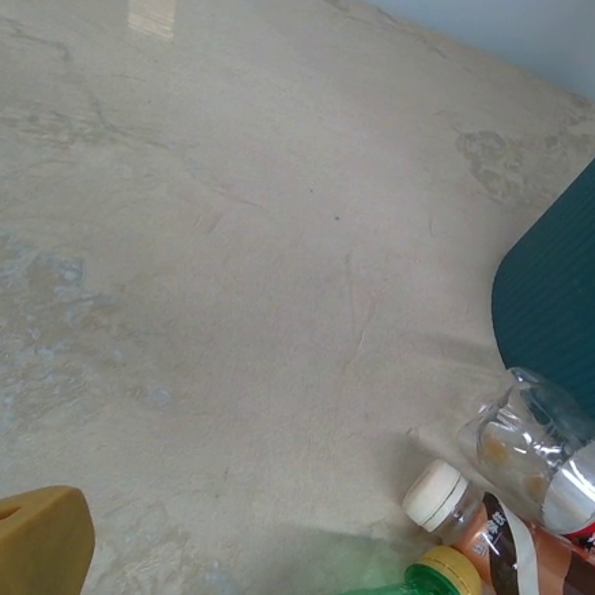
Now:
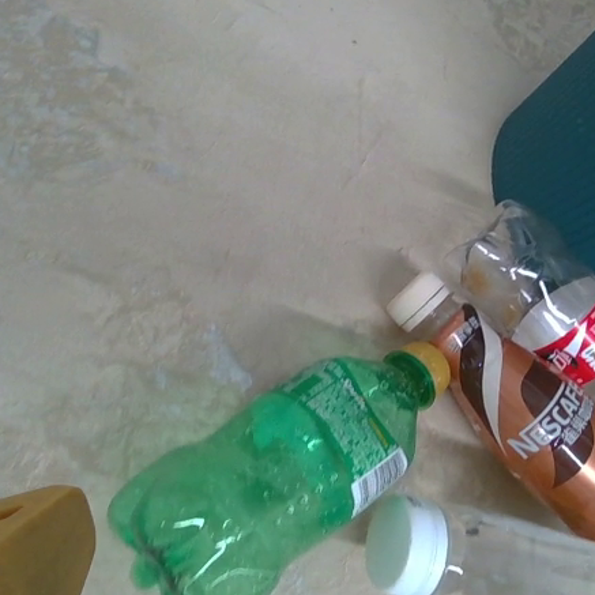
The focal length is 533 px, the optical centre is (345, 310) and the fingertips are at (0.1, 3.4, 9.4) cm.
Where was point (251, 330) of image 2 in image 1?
[257, 559]
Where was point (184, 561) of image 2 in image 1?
out of view
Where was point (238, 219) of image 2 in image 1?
[235, 432]
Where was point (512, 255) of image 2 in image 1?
[530, 431]
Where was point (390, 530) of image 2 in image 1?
out of view
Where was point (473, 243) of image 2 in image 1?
[486, 418]
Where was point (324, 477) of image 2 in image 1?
out of view
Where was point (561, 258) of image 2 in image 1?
[577, 418]
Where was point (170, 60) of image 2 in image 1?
[155, 275]
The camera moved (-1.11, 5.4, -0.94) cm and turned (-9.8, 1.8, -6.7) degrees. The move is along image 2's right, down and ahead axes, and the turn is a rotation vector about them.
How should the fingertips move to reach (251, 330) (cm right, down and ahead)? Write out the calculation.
In image 1: (257, 559)
Lens distortion: small
Without the rotation = (257, 559) rotated by (9.8, -1.8, 6.7) degrees = (224, 445)
Disparity in y = 445 - 330 = 115 px
Pixels from centre = 445 - 310 = 135 px
Depth = (focal length × move down - pixels from centre × move ahead) / disparity = (533 × 5.4 - 135 × (-0.94)) / 115 = (2878.2 - (-126.9)) / 115 = 3005.1 / 115 = 26.1 cm
Right of the camera = (x - centre x) × depth / focal length = (251 - 345) × 26.1 / 533 = -4.6 cm
Down from the camera = (y - centre y) × depth / focal length = (330 - 310) × 26.1 / 533 = 1.0 cm
From the fingertips = (right, down, depth) - fingertips = (-4.6, 1.0, 26.1) - (0.1, 3.4, 9.4) = (-4.7, -2.4, 16.7) cm
Is that point where the fingertips would close? no
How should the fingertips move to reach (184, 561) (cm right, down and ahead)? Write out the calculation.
In image 1: out of view, so can't triangulate
Depth ≈ 16.4 cm
Right of the camera = (x - centre x) × depth / focal length = (184 - 345) × 16.4 / 533 = -5.0 cm
Down from the camera = (y - centre y) × depth / focal length = (561 - 310) × 16.4 / 533 = 7.7 cm
From the fingertips = (right, down, depth) - fingertips = (-5.0, 7.7, 16.4) - (0.1, 3.4, 9.4) = (-5.1, 4.3, 7.0) cm
Is that point where the fingertips would close? no
